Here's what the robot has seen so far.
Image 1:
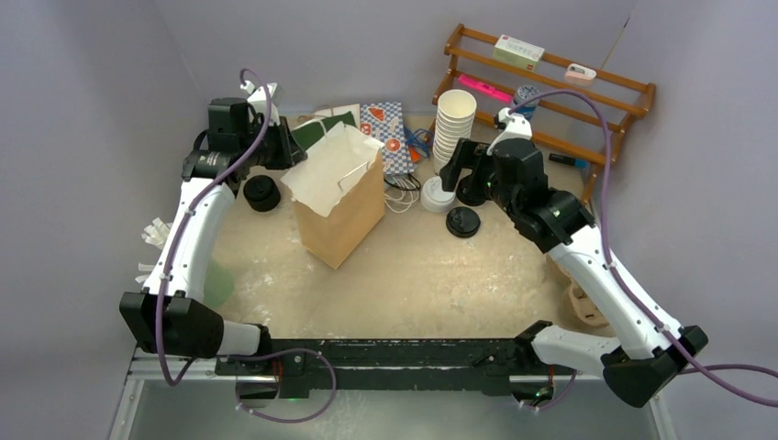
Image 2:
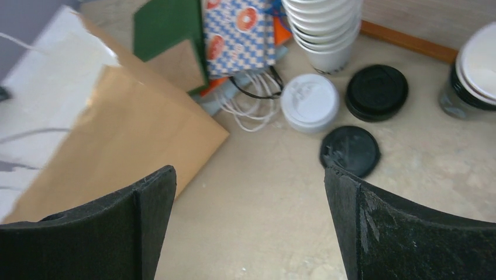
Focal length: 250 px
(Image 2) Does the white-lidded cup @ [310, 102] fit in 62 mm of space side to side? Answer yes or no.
No
